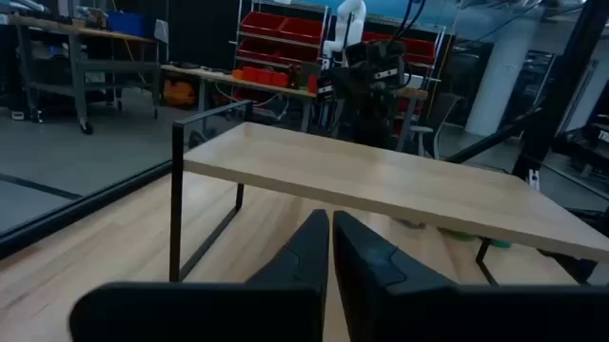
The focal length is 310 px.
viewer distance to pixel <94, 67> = 307.5 centimeters
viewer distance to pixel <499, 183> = 40.0 centimeters
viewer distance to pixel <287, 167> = 31.5 centimeters
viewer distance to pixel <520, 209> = 32.0 centimeters
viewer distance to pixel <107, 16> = 322.2 centimeters
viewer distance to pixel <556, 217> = 31.8 centimeters
